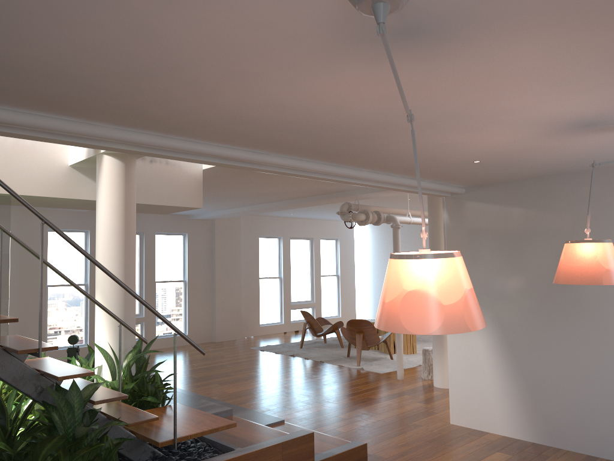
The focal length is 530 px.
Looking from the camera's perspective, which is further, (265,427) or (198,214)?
(198,214)

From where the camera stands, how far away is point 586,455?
14.3 feet

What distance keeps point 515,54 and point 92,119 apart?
6.53 feet

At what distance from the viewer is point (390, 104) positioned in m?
2.52

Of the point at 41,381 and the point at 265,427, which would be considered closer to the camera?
the point at 41,381

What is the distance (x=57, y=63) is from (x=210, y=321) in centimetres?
998

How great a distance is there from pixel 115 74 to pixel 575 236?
394 cm

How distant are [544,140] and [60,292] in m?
8.69

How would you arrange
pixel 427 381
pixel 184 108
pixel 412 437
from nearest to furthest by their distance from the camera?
pixel 184 108
pixel 412 437
pixel 427 381

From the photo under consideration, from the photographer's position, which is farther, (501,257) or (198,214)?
(198,214)

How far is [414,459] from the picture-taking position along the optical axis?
14.3 feet

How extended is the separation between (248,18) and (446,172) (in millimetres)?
3106

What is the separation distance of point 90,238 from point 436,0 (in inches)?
371

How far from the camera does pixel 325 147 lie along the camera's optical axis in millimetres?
3420

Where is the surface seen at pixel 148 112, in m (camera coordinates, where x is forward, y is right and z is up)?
(2.58, -0.77, 0.57)

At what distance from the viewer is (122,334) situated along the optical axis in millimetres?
4421

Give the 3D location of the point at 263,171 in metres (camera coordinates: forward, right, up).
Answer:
(3.79, -0.31, 0.42)

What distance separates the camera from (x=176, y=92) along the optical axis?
7.53 feet

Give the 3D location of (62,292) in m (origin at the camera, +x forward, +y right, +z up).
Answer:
(9.51, -4.38, -1.10)

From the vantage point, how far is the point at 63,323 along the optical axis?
374 inches

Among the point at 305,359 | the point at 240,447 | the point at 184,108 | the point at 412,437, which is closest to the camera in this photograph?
the point at 184,108

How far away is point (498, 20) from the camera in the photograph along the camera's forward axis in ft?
5.47

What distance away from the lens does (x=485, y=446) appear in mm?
4632
